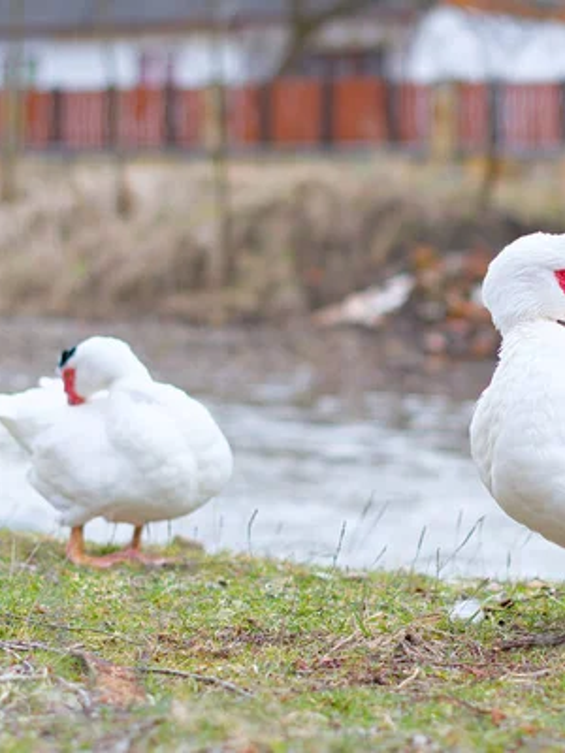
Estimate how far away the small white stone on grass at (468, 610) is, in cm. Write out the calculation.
Edge pixels: (449, 612), (484, 612)
Real size ≈ 12.6 cm
Size in pixels = 484 - 449 = 35 px
Focal length ≈ 1500 px
Depth = focal length · real size / size in pixels = 1500 · 12.6 / 35 = 540.0 cm
